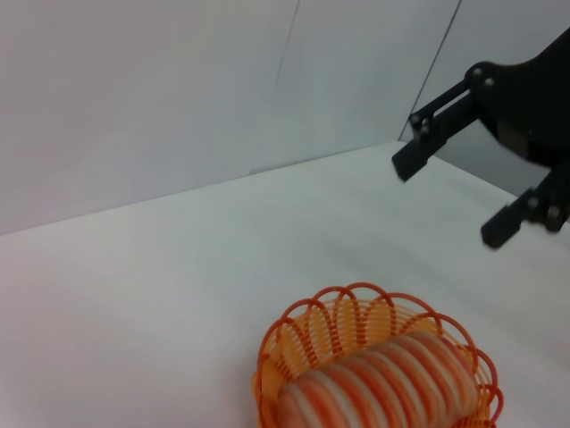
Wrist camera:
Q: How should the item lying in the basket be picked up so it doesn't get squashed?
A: Gently, with a light grip
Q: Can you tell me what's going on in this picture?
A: A dark gripper reaches in from the right above a white surface, where an orange woven basket holds a rounded, ridged item that looks like bread.
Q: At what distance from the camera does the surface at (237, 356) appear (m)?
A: 0.397 metres
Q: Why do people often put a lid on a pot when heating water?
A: A lid keeps the heat in, so the water boils faster.
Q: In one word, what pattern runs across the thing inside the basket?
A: Stripes
